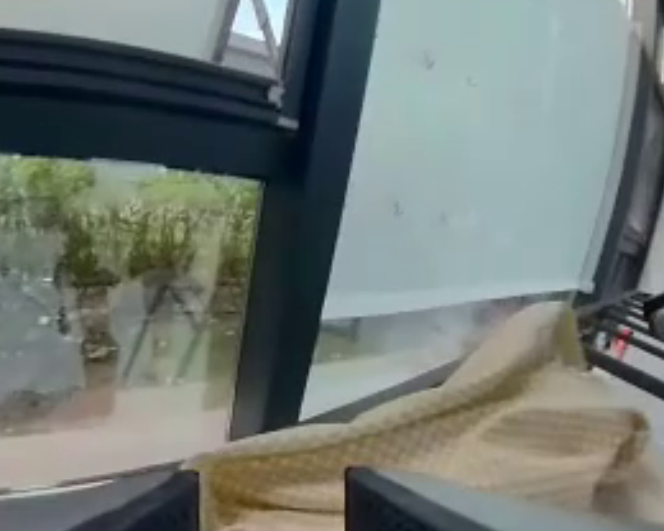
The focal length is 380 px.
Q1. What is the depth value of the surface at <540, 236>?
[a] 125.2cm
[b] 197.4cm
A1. a

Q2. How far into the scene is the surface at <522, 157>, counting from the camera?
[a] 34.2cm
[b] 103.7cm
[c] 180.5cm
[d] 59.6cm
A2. b

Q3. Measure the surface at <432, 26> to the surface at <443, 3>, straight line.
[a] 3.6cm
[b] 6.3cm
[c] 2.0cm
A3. b

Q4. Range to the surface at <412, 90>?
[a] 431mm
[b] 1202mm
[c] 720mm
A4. c

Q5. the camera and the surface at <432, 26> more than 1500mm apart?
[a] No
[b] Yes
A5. a

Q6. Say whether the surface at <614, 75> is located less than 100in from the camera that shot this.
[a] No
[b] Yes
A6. b

